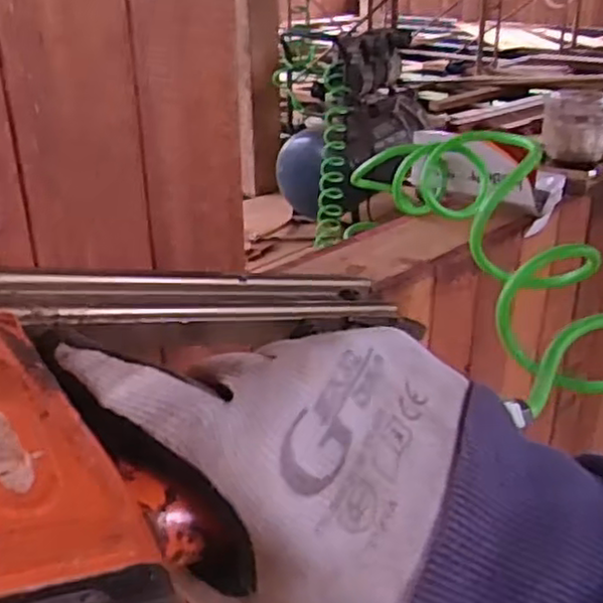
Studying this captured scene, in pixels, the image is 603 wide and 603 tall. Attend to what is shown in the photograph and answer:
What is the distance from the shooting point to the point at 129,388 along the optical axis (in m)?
0.200

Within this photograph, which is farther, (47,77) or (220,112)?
(220,112)

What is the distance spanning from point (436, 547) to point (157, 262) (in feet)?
0.809

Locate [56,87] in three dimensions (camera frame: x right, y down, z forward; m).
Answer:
(-0.113, -0.099, 0.318)

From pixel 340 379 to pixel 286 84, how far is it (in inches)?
86.25

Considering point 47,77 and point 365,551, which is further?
point 47,77

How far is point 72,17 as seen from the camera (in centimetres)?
31.3

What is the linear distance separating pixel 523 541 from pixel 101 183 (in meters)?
0.253

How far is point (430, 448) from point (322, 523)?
3.8 cm

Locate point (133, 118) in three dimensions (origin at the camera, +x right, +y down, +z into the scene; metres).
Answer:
(-0.085, -0.092, 0.351)

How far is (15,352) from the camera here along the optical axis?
200 millimetres

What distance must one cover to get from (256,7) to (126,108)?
225.5cm

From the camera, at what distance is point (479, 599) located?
188 mm

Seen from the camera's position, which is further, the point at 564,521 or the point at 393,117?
the point at 393,117

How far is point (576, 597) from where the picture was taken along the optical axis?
0.625 feet

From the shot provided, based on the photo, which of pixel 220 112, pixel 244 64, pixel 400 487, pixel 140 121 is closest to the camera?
pixel 400 487

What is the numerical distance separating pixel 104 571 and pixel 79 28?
0.833 ft

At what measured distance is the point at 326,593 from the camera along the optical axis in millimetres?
185

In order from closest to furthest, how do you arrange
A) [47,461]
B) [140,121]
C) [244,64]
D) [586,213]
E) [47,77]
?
[47,461] < [47,77] < [140,121] < [586,213] < [244,64]

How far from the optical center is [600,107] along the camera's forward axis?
2.603 ft

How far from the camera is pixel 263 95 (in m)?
2.459

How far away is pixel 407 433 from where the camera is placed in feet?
0.649

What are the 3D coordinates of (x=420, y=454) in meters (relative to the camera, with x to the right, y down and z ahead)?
(0.032, 0.041, 0.197)
